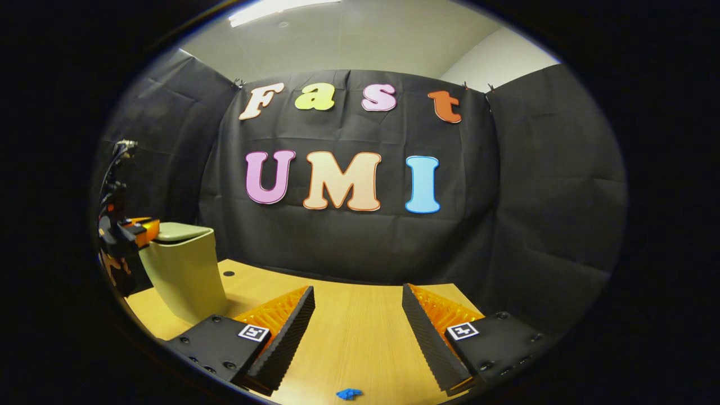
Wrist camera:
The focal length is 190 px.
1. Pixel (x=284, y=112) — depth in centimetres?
Roughly 82.9cm.
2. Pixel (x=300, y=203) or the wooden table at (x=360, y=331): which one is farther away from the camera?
Pixel (x=300, y=203).
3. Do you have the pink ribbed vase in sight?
No.
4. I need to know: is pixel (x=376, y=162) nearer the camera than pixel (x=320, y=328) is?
No.
